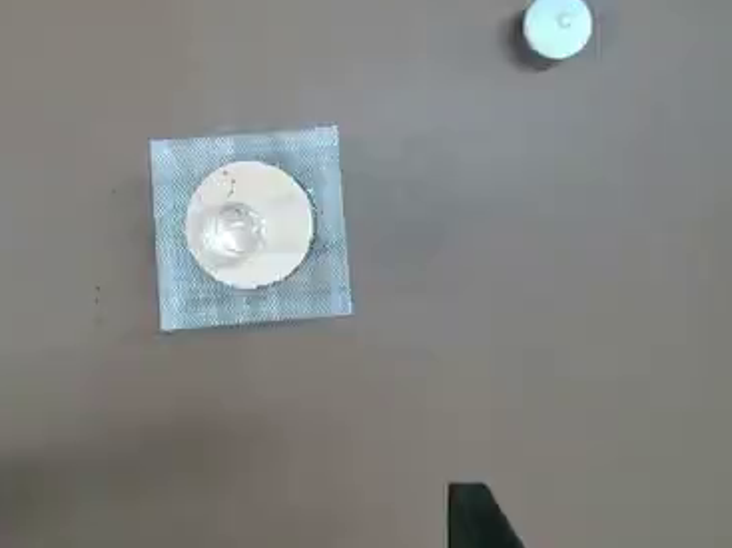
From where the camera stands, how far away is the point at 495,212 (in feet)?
2.103

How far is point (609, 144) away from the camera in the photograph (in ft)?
2.114

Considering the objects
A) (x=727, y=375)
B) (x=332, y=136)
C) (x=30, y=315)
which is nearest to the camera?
(x=332, y=136)

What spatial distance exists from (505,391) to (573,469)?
83 millimetres

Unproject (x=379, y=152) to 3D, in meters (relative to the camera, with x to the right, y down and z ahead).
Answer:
(0.010, -0.099, 0.630)

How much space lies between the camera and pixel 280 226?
500mm

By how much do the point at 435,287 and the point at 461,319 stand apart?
0.033 meters

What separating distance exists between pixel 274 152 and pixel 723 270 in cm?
38.5

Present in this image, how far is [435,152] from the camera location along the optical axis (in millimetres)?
634

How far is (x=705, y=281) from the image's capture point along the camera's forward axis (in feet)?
2.158

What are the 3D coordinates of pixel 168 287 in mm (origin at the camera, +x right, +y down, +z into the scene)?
(-131, 9, 503)

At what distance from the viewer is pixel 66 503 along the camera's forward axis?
2.062ft

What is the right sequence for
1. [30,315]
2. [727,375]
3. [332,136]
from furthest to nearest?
[727,375]
[30,315]
[332,136]

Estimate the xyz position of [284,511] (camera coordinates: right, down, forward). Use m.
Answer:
(-0.068, 0.194, 0.643)

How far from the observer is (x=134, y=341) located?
0.624 m

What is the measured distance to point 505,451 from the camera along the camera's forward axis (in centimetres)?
65.4

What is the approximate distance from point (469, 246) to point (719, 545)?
31.3 centimetres

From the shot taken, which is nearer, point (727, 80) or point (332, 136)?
point (332, 136)

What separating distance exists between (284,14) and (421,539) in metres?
0.443

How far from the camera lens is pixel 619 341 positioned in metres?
0.656

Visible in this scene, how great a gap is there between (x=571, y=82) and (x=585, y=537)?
1.208ft
